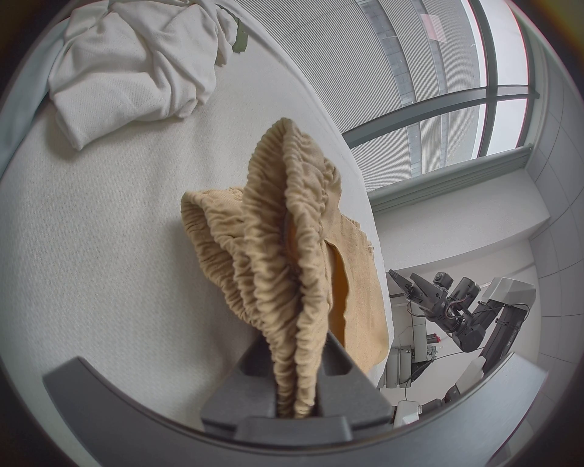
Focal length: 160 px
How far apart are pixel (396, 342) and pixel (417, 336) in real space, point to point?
408 millimetres or so.

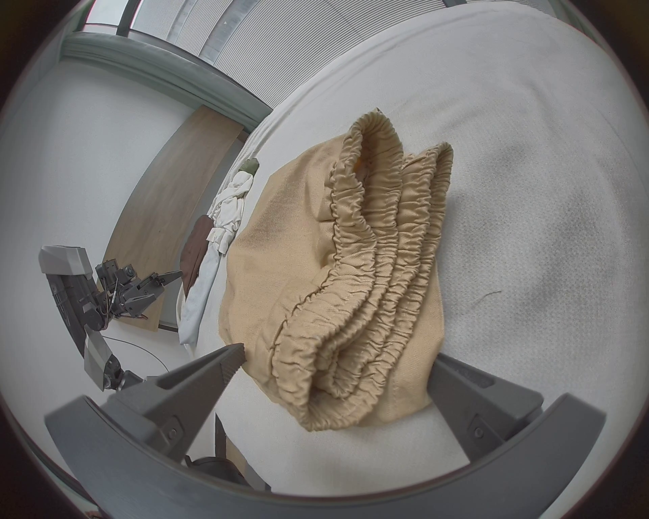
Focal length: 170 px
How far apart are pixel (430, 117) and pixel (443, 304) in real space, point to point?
156 millimetres or so.

